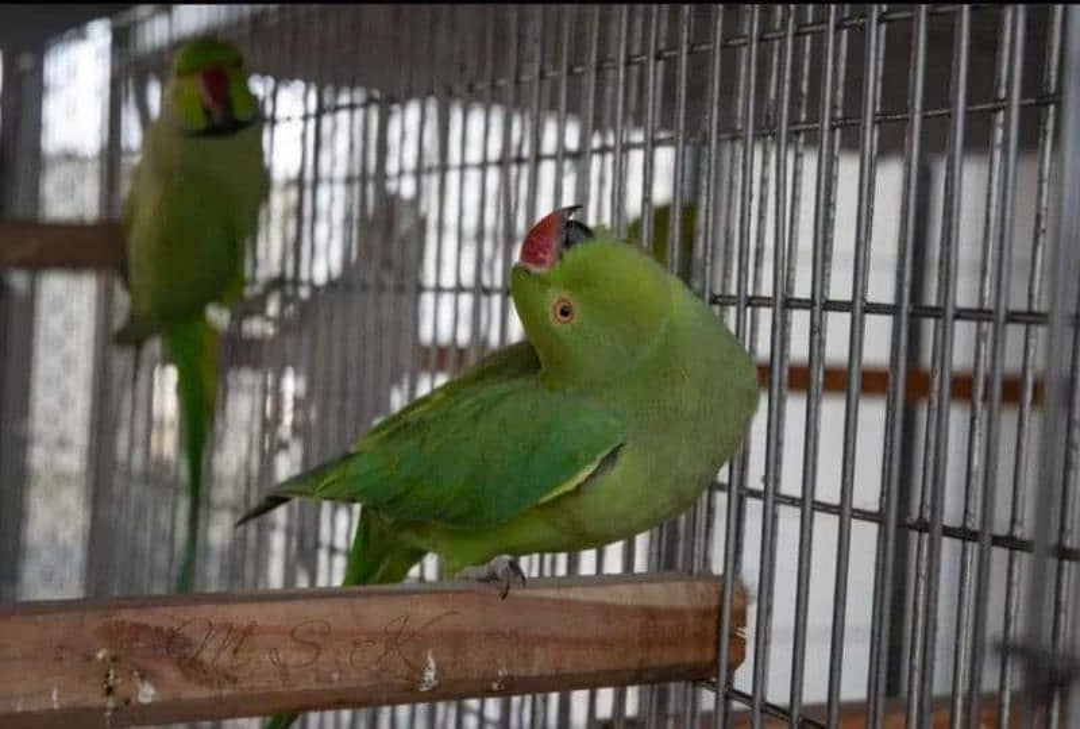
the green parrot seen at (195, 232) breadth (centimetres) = 8.2
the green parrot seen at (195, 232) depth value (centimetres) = 136.6
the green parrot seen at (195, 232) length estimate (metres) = 0.370
